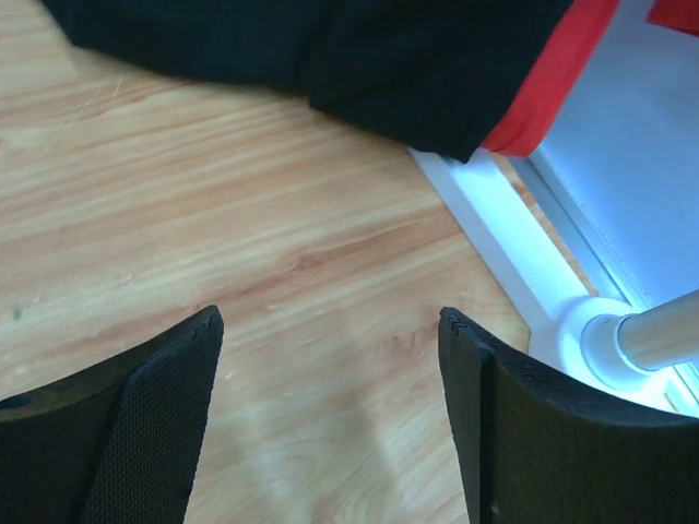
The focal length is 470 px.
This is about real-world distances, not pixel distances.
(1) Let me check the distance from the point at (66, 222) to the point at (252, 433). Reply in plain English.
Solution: The estimated distance from the point at (252, 433) to the point at (66, 222) is 0.127 meters.
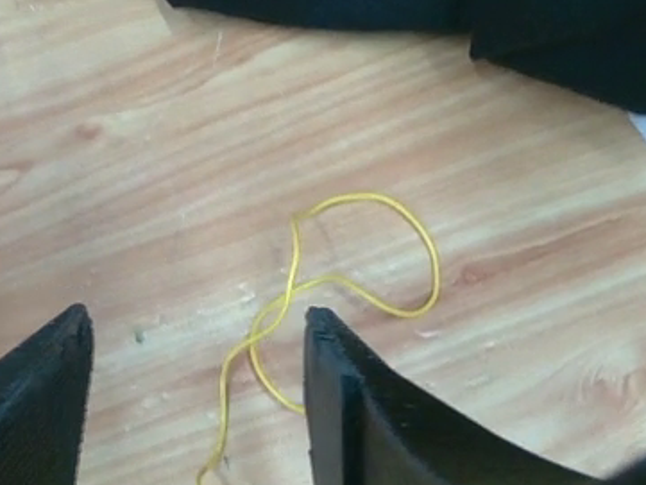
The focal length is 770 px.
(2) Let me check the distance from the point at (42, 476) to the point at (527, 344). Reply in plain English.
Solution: The estimated distance from the point at (527, 344) to the point at (42, 476) is 0.211 meters.
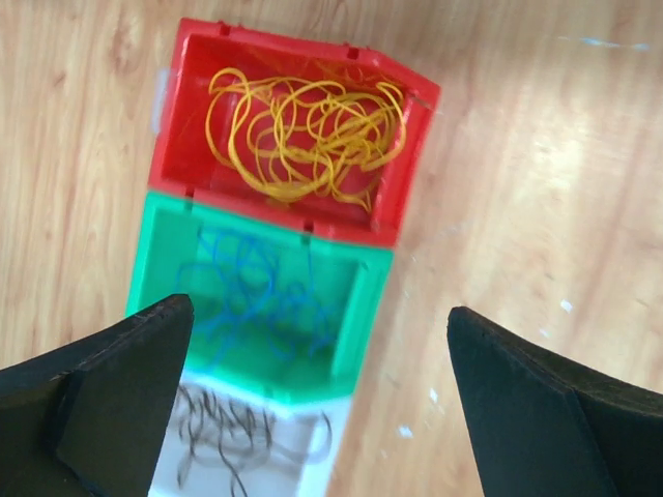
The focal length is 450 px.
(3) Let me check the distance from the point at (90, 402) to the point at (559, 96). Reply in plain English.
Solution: The estimated distance from the point at (559, 96) to the point at (90, 402) is 0.352 meters.
